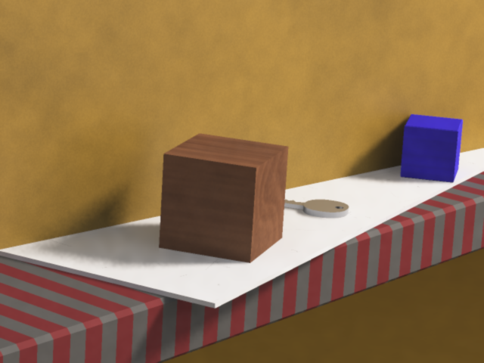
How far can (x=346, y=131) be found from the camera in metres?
0.950

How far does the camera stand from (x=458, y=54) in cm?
99.8

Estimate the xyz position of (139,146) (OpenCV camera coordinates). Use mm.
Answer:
(-45, -15, 855)

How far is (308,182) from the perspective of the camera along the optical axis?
93.9 cm

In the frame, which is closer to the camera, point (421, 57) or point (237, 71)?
point (237, 71)

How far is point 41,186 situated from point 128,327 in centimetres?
9.3

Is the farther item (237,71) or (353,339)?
(353,339)

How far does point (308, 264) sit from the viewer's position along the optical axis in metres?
0.841

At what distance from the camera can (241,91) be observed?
0.892 metres

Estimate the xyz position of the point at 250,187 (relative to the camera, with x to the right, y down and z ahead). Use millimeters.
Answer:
(4, 3, 806)

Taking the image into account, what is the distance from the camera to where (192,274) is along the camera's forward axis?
79.5cm

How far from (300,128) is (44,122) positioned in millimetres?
158

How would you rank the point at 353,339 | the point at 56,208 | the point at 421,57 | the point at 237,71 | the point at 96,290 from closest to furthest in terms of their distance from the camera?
the point at 96,290 → the point at 56,208 → the point at 237,71 → the point at 421,57 → the point at 353,339

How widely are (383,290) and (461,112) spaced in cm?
272.6

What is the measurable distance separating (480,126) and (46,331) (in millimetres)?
369

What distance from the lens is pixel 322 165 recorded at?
37.15 inches

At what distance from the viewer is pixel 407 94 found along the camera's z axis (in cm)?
97.7
